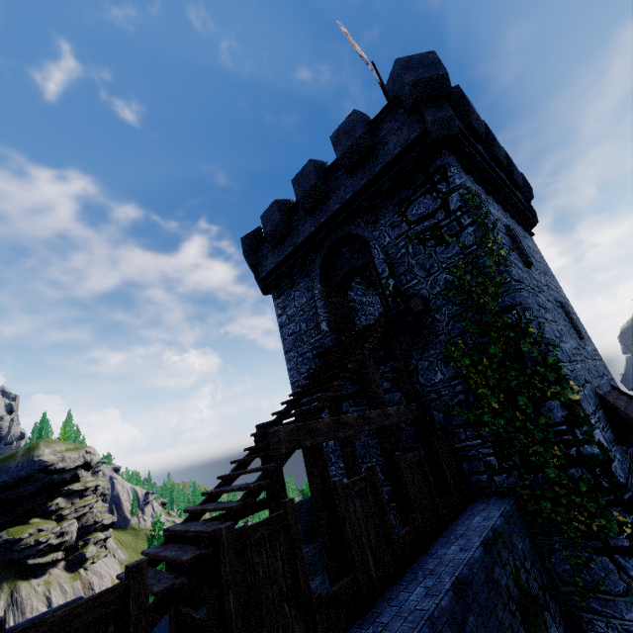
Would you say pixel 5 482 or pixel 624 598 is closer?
pixel 624 598

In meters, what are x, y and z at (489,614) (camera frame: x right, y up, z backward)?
(2.66, -4.59, -4.88)

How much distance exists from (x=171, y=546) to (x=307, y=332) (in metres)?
9.69

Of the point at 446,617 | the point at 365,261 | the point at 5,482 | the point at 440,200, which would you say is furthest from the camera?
the point at 5,482

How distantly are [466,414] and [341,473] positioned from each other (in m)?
5.47

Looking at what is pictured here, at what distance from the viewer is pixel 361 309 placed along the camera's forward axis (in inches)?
698

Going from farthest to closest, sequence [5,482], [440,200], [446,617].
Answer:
1. [5,482]
2. [440,200]
3. [446,617]

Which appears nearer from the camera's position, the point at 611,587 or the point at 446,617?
the point at 446,617

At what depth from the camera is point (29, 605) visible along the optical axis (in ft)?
173

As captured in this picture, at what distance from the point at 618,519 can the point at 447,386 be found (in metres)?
4.20

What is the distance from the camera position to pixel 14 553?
54.5 m

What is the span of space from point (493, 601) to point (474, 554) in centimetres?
66

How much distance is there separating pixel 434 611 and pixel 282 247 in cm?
1328

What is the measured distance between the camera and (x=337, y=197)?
12.5m

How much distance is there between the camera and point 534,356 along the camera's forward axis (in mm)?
7652

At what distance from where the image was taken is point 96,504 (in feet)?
243

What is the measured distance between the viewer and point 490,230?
9.01 metres

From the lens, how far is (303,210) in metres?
13.5

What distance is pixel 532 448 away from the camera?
297 inches

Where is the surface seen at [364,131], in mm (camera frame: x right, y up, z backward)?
(1691, 6537, -11156)

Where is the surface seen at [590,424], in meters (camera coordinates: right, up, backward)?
(6.14, -2.42, -7.09)

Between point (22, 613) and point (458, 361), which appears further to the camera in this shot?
point (22, 613)

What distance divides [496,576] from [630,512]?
3423 mm
